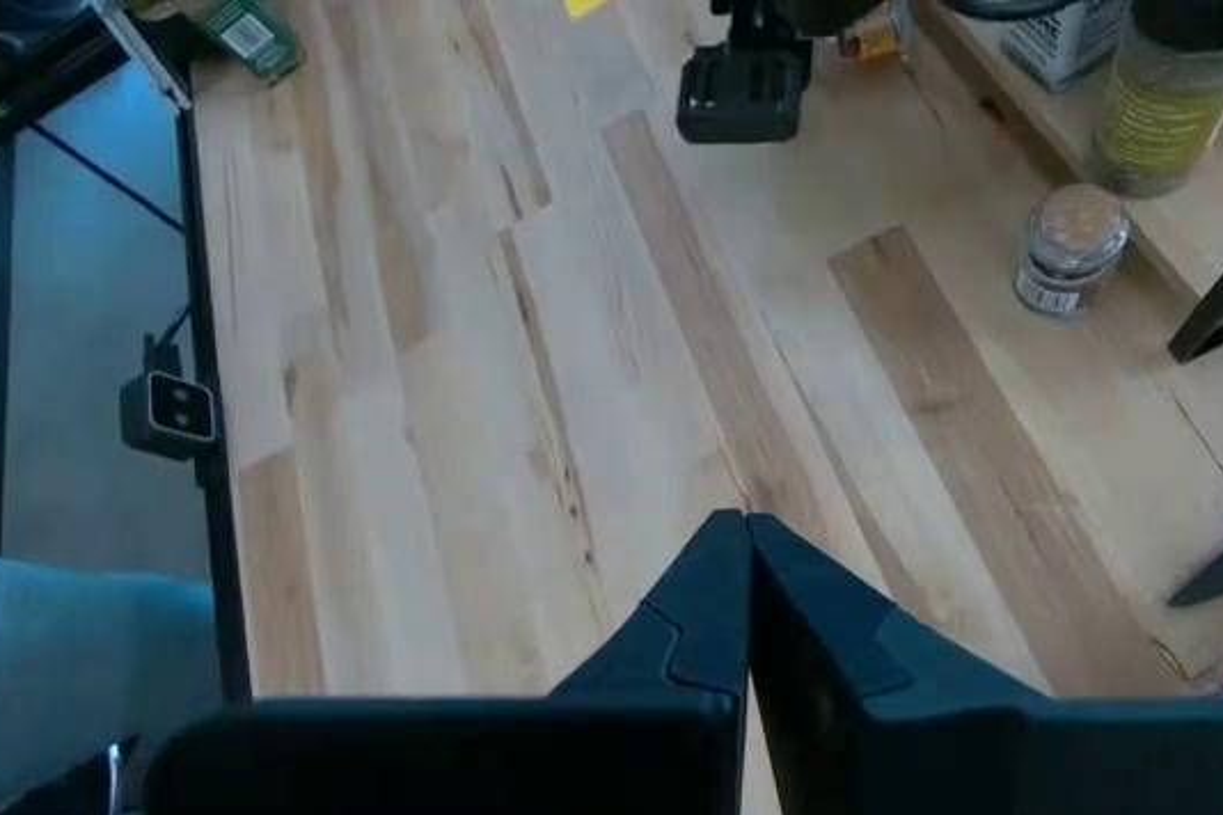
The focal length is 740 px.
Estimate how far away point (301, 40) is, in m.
0.610
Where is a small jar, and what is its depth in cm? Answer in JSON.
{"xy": [1077, 243], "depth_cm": 30.4}
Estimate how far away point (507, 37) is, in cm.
53.1
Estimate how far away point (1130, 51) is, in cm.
25.3
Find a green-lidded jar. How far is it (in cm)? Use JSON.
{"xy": [1194, 42], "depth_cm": 23.4}
